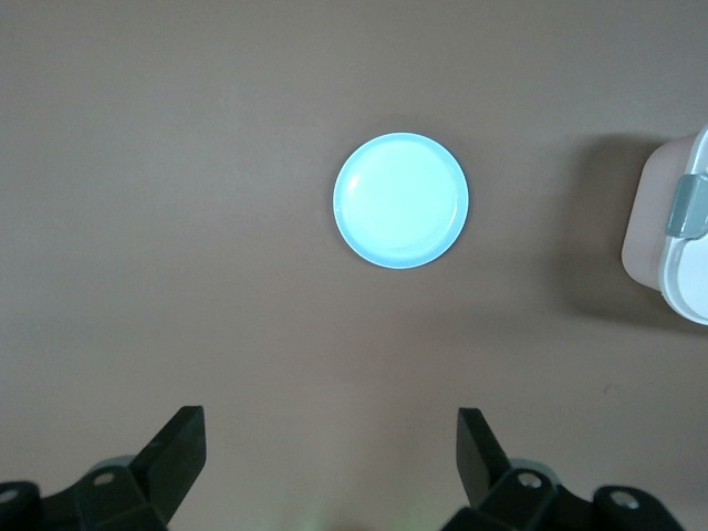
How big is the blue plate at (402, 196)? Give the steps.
True span ≈ 18.6 cm
Edge pixels: (401, 133), (401, 268)
Span in pixels = 268 - 133 = 135 px
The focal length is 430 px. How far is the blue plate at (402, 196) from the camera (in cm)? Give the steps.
Distance from the camera = focal length × true span / span in pixels = 430 × 18.6 / 135 = 59.2 cm
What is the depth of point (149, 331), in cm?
66.5
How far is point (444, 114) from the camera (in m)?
0.59
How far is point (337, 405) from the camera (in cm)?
66.2
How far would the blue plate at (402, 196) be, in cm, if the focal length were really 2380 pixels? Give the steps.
Distance from the camera = focal length × true span / span in pixels = 2380 × 18.6 / 135 = 327.9 cm
